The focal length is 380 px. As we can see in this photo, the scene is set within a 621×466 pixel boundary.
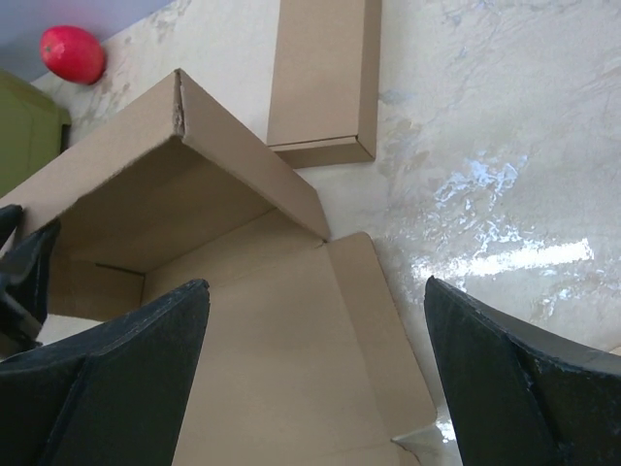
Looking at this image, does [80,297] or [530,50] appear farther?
[80,297]

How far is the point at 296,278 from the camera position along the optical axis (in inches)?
14.96

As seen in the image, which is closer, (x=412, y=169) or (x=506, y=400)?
(x=506, y=400)

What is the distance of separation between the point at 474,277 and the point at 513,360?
0.25 metres

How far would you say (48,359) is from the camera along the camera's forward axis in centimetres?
6.9

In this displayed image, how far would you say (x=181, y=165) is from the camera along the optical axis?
283mm

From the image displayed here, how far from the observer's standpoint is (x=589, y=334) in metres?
0.27

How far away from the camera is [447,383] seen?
0.12m

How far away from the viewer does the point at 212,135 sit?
0.789 ft

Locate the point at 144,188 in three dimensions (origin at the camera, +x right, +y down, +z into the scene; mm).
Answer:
(-137, -39, 298)

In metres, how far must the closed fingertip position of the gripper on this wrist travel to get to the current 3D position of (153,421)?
0.07

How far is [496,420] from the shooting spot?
88 mm

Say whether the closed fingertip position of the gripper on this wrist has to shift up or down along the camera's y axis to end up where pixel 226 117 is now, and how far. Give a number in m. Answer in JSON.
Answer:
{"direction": "up", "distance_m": 0.102}

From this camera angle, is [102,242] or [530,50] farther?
[102,242]

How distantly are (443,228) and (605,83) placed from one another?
0.541 ft

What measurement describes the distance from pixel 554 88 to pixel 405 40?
0.476 ft

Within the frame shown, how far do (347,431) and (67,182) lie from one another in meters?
0.30

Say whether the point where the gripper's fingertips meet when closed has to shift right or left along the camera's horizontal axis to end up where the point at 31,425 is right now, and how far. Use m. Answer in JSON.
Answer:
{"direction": "left", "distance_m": 0.043}

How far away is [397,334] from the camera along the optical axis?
0.33 meters

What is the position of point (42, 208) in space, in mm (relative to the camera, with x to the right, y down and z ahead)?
(-204, -23, 278)

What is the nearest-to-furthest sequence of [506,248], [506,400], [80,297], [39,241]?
[506,400] < [39,241] < [506,248] < [80,297]

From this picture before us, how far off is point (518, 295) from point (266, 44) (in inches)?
15.04

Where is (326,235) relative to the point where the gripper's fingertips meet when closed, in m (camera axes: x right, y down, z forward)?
(0.009, -0.021, 0.217)

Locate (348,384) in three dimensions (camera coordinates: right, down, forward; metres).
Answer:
(0.027, 0.130, 0.340)

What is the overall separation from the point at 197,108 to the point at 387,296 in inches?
8.48

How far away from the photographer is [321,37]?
0.35 meters

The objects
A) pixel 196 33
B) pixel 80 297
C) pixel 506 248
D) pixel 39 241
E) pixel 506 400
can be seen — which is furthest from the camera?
pixel 196 33
